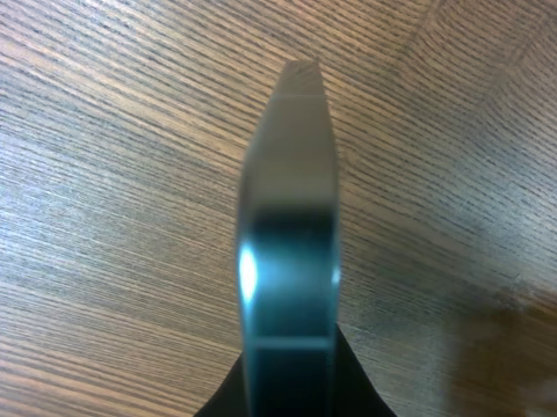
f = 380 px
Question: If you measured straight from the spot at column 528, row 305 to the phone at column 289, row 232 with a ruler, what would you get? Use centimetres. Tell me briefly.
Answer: 18.1 centimetres

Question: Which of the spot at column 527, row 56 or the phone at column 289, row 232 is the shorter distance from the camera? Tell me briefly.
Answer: Looks like the phone at column 289, row 232.

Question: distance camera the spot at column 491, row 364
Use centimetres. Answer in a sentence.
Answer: I'd say 19.3 centimetres.

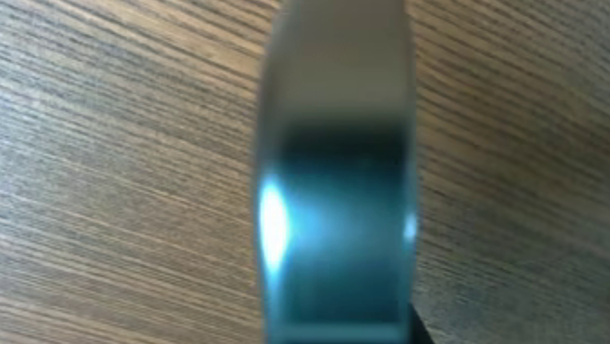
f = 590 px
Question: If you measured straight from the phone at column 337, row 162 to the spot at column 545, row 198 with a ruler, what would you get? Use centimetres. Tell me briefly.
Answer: 13.4 centimetres

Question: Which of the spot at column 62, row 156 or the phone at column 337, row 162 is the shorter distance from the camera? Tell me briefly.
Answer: Looks like the phone at column 337, row 162.

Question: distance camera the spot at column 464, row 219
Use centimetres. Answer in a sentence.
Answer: I'd say 16.9 centimetres.

